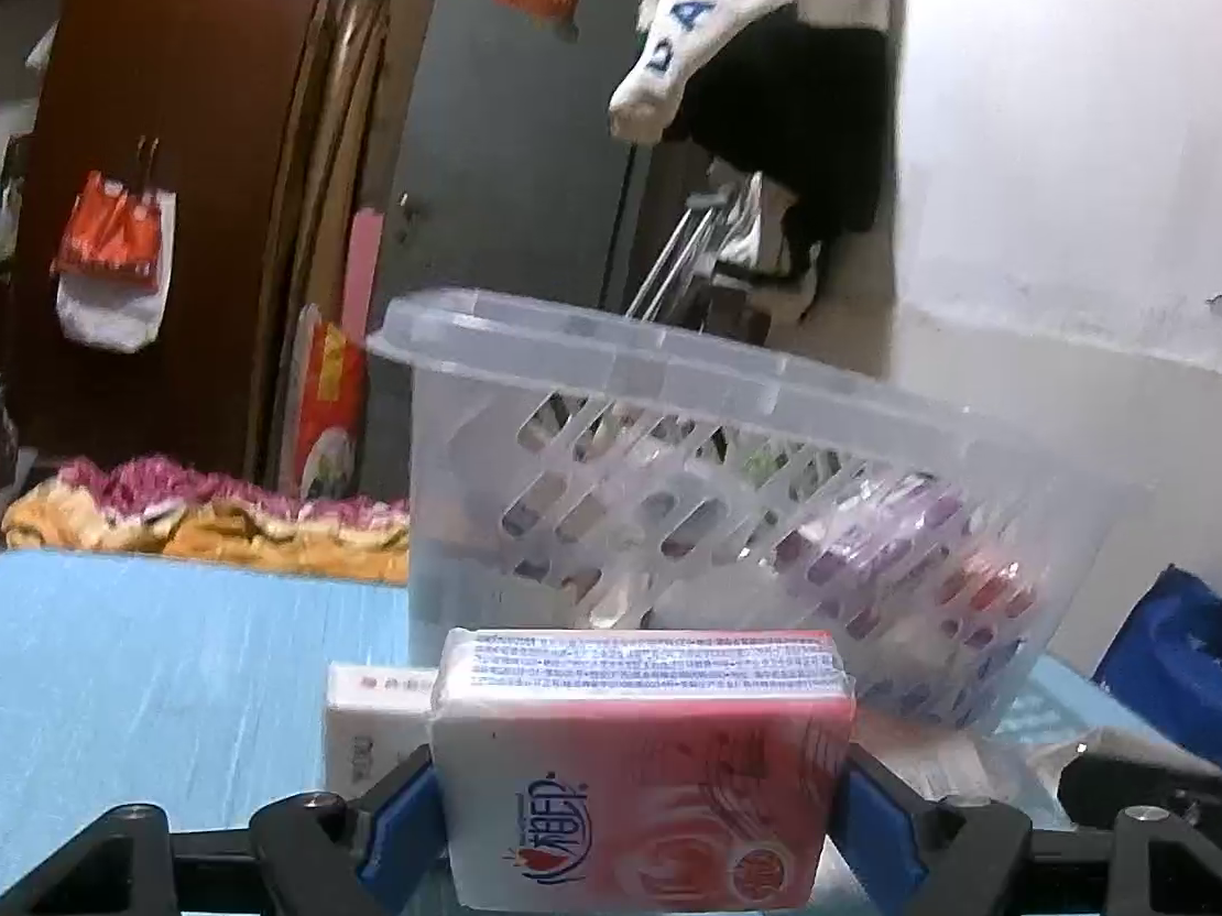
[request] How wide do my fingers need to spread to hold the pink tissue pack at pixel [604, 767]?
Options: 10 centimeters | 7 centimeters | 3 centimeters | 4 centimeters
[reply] 7 centimeters
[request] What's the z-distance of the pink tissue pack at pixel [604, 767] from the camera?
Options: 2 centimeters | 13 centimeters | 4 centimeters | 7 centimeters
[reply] 13 centimeters
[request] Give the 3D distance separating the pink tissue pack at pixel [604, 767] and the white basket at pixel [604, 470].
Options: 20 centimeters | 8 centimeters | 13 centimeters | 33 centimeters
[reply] 13 centimeters
